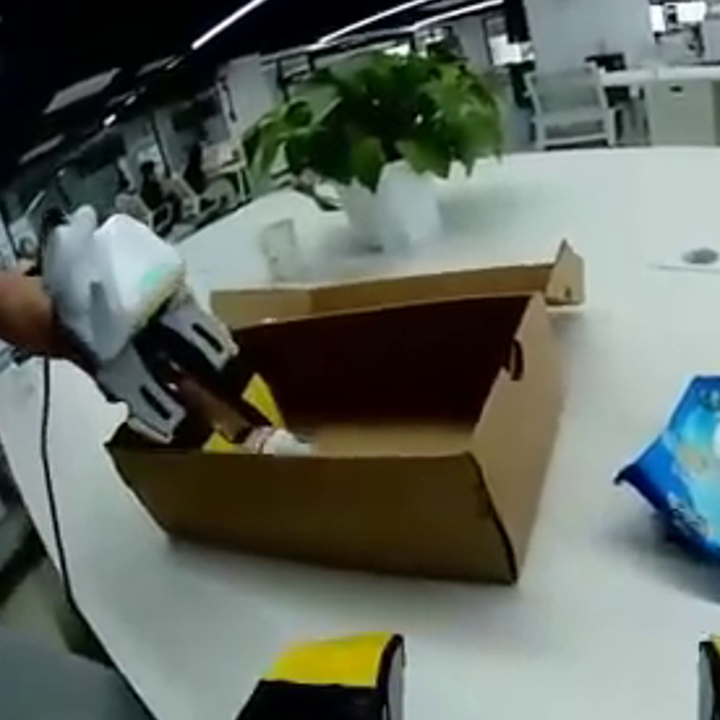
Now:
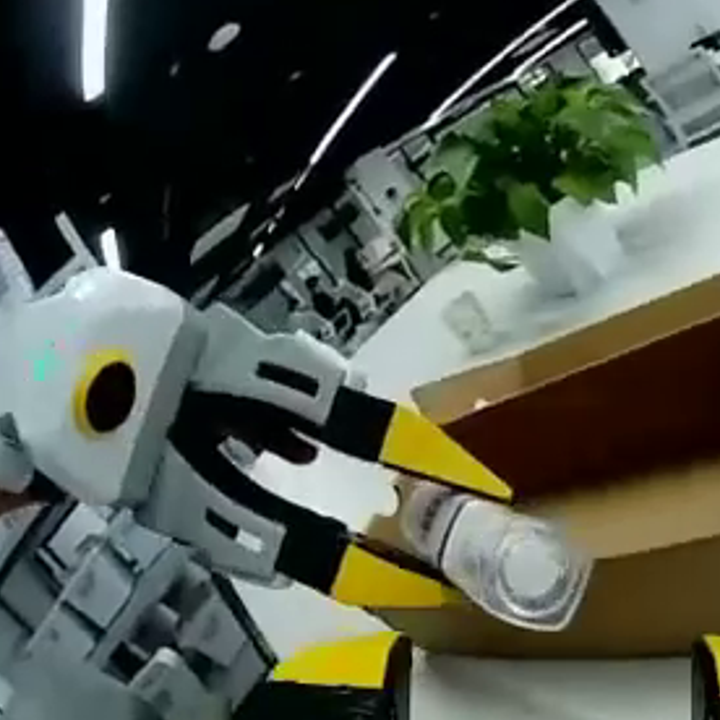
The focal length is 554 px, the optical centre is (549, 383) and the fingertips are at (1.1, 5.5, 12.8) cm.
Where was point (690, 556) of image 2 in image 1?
[387, 472]
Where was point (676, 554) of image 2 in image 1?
[376, 467]
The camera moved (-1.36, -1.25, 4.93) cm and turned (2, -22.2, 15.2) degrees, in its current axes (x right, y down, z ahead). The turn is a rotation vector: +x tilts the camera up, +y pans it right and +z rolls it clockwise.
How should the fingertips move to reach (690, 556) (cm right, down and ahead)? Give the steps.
Same point in image 1: (387, 472)
Lens distortion: too large to triangulate
Depth ≈ 19.0 cm
Right of the camera ≈ 5.1 cm
Down from the camera ≈ 6.3 cm
Offset = (right, down, depth) - fingertips = (5.1, 6.3, 19.0) - (1.1, 5.5, 12.8) = (4.0, 0.8, 6.2) cm
Would the fingertips close on that exact spot? no
